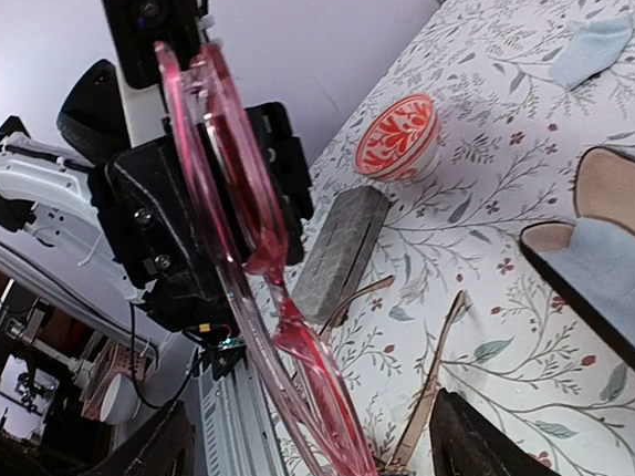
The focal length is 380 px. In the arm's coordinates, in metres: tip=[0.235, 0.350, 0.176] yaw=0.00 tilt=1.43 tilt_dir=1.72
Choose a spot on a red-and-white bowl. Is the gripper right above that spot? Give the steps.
Red-and-white bowl: pixel (397, 133)
Where the gripper would land: (522, 469)
Offset right in the image ≈ 0.019 m (measured in the arm's xy plane; from this camera angle, the point appears left of the landing spot)
Offset up in the image ≈ 0.370 m
Image right, in the arm's axes = (cos(yaw), sin(yaw)) = (cos(0.00), sin(0.00)) = (1.000, 0.000)
Image up, in the arm's axes = (-sin(yaw), cos(yaw)) = (0.000, 1.000)
Move = offset right · image right + offset up · image up = 0.019 · (1.000, 0.000) + 0.370 · (0.000, 1.000) = (0.019, 0.370) m
Target = tip + move = (0.235, 0.350) + (0.019, 0.370) = (0.254, 0.720) m
Length of the move = √(0.019² + 0.370²) = 0.370 m
Lined up (within 0.02 m)? 0.370 ≥ 0.02, so no
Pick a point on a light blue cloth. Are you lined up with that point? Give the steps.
Light blue cloth: pixel (599, 41)
Where the gripper would land: (522, 469)
Offset right in the image ≈ 0.254 m
Offset up in the image ≈ 0.268 m
Image right, in the arm's axes = (cos(yaw), sin(yaw)) = (cos(0.00), sin(0.00)) = (1.000, 0.000)
Image up, in the arm's axes = (-sin(yaw), cos(yaw)) = (0.000, 1.000)
Move = offset right · image right + offset up · image up = 0.254 · (1.000, 0.000) + 0.268 · (0.000, 1.000) = (0.254, 0.268) m
Target = tip + move = (0.235, 0.350) + (0.254, 0.268) = (0.489, 0.618) m
Length of the move = √(0.254² + 0.268²) = 0.369 m
Lined up (within 0.02 m)? 0.369 ≥ 0.02, so no
